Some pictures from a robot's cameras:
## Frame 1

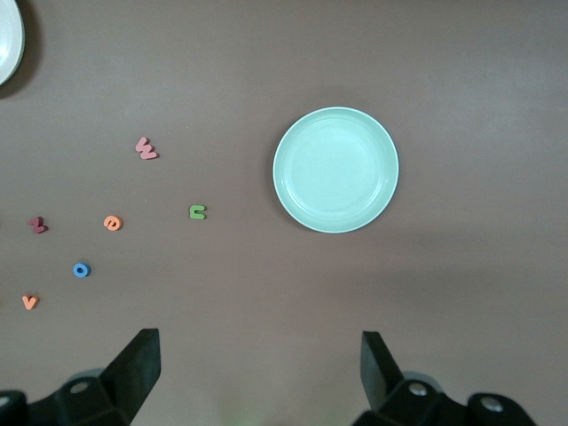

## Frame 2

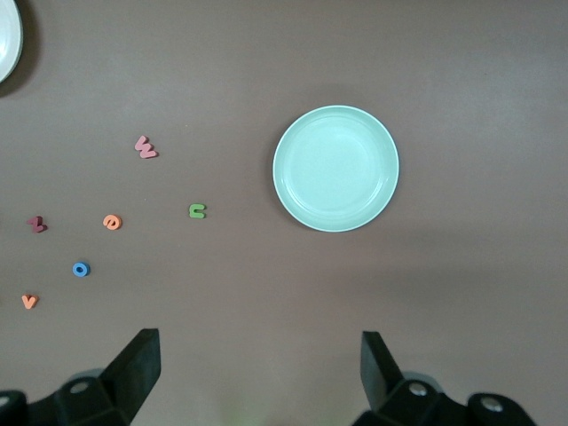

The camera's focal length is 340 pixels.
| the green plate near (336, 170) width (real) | 198 millimetres |
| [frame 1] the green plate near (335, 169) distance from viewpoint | 559 millimetres |
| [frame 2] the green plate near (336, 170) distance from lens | 557 millimetres |
